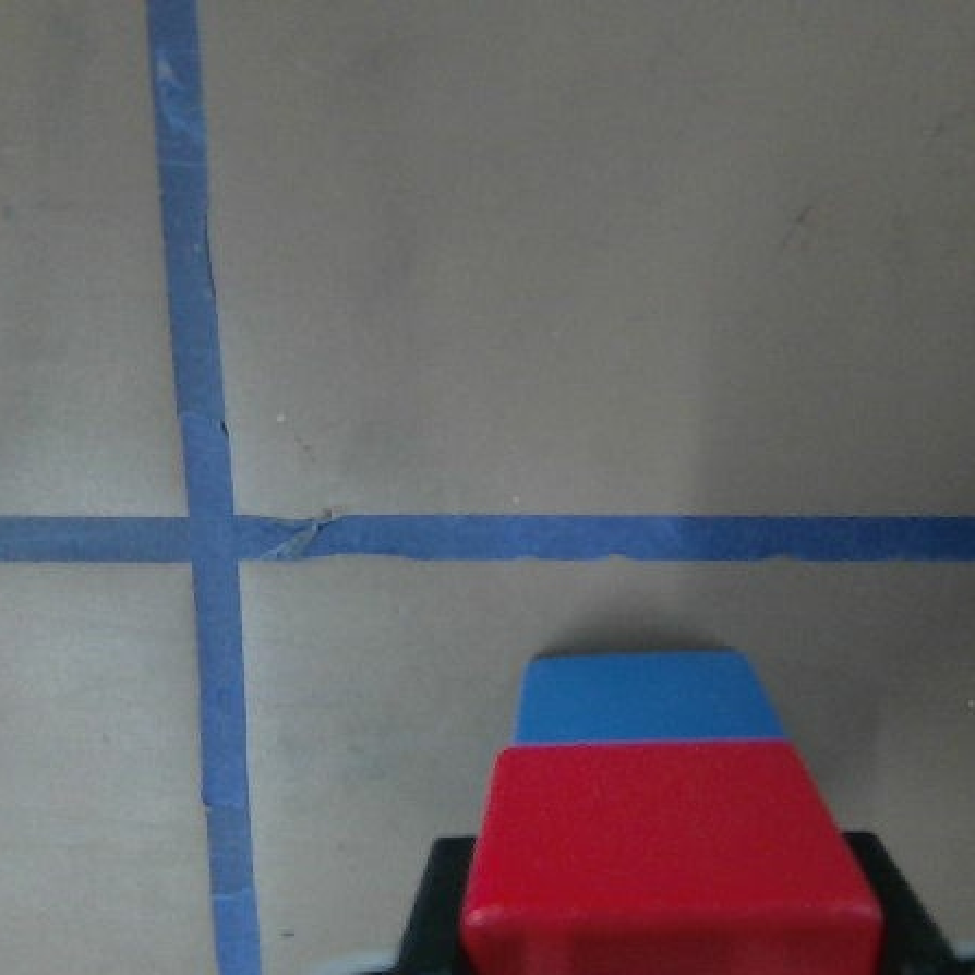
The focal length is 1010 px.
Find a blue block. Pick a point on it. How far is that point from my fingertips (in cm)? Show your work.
Where the fingertips would meet: pixel (652, 888), depth ≈ 16.0 cm
Blue block: pixel (683, 696), depth ≈ 19.5 cm
Ahead = object depth - fingertip depth = 19.5 - 16.0 = 3.5 cm
Right of the fingertips ≈ 0.9 cm
Down from the fingertips ≈ -2.4 cm
Straight-line distance = sqrt(ahead^2 + right^2 + down^2) = sqrt(3.5^2 + 0.9^2 + (-2.4)^2) = 4.3 cm
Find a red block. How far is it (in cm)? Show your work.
Pixel: (668, 895)
Edges: (467, 894), (871, 894)
Size in the image = 871 - 467 = 404 px
Physical size ≈ 4.8 cm
Depth = focal length * physical size / size in the image = 1010 * 4.8 / 404 = 12.0 cm
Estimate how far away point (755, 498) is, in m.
0.216
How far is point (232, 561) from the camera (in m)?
0.219
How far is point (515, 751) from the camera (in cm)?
16.1
